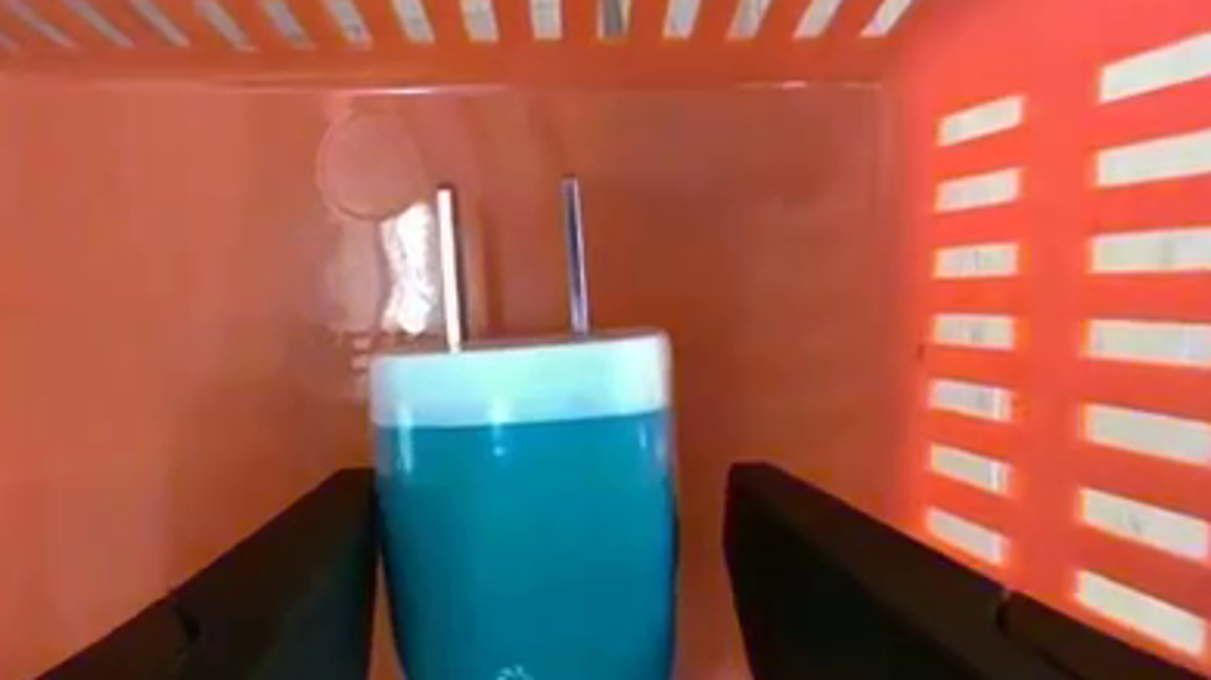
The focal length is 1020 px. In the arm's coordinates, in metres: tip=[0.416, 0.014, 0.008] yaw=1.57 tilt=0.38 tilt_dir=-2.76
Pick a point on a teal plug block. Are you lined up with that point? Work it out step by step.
Teal plug block: pixel (526, 520)
Going straight down, the gripper lands at: (578, 528)
Offset right in the picture ≈ -0.004 m
Offset up in the picture ≈ 0.004 m
Picture right, in the arm's axes = (cos(yaw), sin(yaw)) = (cos(1.57), sin(1.57)) = (0.001, 1.000)
Picture up, in the arm's axes = (-sin(yaw), cos(yaw)) = (-1.000, 0.001)
Move = offset right × picture right + offset up × picture up = -0.004 × (0.001, 1.000) + 0.004 × (-1.000, 0.001) = (-0.004, -0.004) m
Goal = tip + move = (0.416, 0.014) + (-0.004, -0.004) = (0.412, 0.010) m
Length of the move = √((-0.004)² + (-0.004)²) = 0.006 m
Lined up (within 0.02 m)? 0.006 < 0.02, so yes
